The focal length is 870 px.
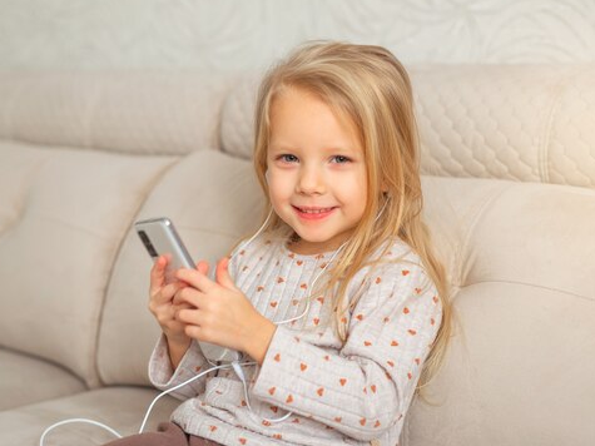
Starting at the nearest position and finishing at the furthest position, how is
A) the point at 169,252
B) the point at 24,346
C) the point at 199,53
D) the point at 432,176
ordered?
the point at 169,252, the point at 432,176, the point at 24,346, the point at 199,53

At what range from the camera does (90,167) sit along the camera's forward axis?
1813mm

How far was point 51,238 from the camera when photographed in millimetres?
1712

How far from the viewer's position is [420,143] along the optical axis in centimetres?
138

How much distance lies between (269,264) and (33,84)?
114cm

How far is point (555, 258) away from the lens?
3.69 feet

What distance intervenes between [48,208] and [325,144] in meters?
0.83

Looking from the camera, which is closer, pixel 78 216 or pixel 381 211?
pixel 381 211

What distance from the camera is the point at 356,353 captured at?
1.06m

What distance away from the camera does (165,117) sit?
1.83m

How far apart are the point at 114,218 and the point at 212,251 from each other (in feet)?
0.97

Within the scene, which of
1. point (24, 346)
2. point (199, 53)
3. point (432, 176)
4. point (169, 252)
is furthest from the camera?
point (199, 53)

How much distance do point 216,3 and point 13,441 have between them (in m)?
1.11

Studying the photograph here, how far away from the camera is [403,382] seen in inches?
41.9

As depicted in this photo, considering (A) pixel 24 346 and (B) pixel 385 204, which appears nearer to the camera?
(B) pixel 385 204

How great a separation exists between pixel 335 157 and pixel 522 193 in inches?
11.3

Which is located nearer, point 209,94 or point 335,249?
point 335,249

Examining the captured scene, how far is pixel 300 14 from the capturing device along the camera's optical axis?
5.91 feet

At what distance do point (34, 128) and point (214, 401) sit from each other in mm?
1185

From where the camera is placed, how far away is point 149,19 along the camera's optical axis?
7.08 feet

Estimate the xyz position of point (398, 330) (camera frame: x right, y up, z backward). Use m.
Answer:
(0.13, -0.13, -1.08)

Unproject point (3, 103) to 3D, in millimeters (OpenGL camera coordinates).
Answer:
(-738, 300, -2193)

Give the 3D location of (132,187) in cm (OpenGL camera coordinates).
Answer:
(-33, 7, -172)
